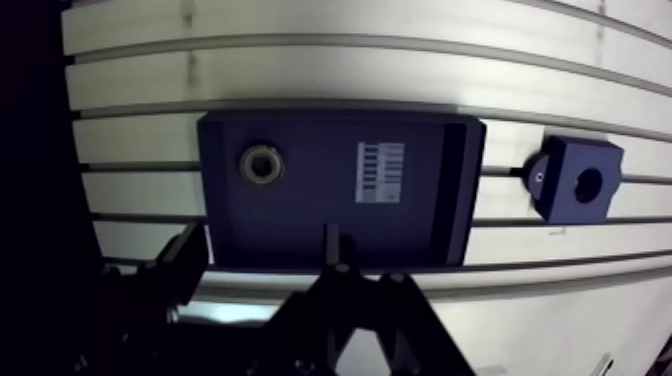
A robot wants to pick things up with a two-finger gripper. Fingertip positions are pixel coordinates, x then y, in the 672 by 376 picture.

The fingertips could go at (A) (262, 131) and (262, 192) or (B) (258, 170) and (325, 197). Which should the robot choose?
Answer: A

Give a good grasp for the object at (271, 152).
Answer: [[232, 148], [297, 179]]

